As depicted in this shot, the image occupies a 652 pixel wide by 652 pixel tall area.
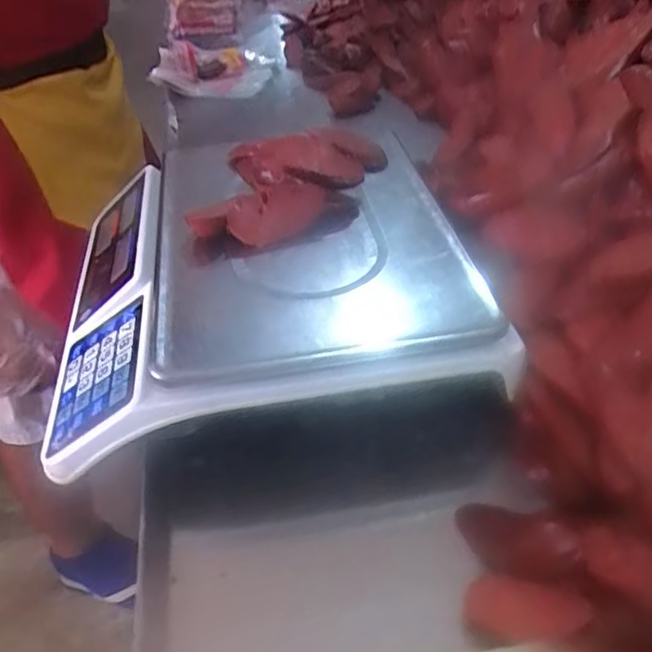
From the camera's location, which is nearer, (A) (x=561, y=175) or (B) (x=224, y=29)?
(A) (x=561, y=175)

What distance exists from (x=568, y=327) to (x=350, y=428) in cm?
16.5

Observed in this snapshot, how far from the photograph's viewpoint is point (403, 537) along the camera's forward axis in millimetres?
518

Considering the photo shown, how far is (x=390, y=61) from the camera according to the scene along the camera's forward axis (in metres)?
1.089

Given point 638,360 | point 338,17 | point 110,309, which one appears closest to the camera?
point 638,360

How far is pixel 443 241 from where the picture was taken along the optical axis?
479 millimetres

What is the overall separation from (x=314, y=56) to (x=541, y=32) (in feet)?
2.154

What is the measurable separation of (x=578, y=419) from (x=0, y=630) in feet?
4.250

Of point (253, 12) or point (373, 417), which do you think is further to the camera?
point (253, 12)

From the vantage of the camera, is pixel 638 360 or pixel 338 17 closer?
pixel 638 360

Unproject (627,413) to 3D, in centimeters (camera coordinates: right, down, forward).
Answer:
(17.1, 4.9, 35.7)

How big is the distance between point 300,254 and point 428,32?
2.246ft

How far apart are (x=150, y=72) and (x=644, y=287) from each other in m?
1.031

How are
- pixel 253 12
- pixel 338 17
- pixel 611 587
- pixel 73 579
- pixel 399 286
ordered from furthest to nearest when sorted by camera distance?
pixel 253 12
pixel 338 17
pixel 73 579
pixel 399 286
pixel 611 587

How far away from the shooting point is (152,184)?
61.4 cm

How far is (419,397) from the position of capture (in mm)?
436

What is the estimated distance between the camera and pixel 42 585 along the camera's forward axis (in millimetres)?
1267

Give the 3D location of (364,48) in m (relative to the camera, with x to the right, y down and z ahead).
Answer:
(0.068, -0.494, 1.122)

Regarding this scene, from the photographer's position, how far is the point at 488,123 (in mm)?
693

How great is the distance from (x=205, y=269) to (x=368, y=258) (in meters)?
0.120

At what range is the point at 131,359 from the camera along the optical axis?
43.3cm

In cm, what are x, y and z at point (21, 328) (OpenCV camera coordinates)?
(-31.8, 0.3, 66.1)

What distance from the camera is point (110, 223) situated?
0.644 meters
